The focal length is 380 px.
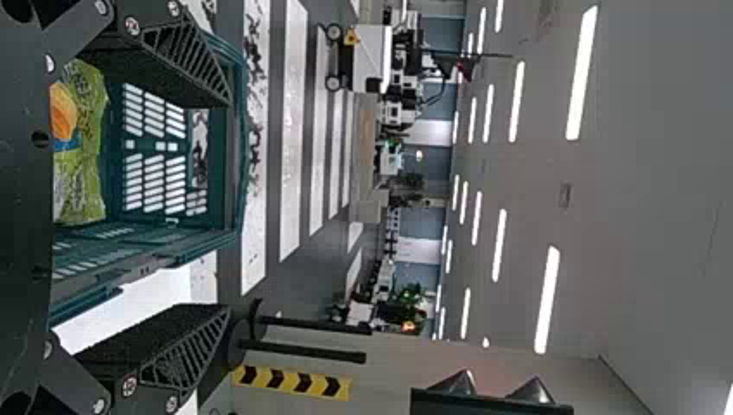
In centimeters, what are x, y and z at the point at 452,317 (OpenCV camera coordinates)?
(240.7, 315.2, 1056.4)

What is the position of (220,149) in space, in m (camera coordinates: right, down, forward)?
(-0.162, -0.062, 0.414)

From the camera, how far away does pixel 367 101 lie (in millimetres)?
7198

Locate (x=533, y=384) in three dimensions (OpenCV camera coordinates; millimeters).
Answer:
(819, 881, 1829)

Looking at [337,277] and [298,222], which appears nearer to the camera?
[298,222]

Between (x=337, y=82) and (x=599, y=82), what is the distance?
2.624 m

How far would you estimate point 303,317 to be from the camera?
4211 mm

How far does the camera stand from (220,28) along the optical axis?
6.620 ft

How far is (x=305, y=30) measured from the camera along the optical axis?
3.441 m

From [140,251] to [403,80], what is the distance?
9713 mm

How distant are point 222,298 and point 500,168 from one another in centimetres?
577.0

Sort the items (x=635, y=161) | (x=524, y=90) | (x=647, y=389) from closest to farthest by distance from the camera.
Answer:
(x=647, y=389)
(x=635, y=161)
(x=524, y=90)

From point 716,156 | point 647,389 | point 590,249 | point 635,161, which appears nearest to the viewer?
point 716,156

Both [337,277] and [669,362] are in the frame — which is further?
[337,277]

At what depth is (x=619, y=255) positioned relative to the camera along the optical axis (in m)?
2.817

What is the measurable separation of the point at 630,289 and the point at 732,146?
1.169 metres

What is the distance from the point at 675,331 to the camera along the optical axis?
2.188m

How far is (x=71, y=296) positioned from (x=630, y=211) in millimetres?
3279

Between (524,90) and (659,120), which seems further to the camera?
(524,90)

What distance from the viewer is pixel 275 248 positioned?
123.56 inches

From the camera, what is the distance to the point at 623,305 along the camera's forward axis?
2.712 metres

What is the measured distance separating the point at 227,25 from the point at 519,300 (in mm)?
4723

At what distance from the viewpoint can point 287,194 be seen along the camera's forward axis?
3352 millimetres
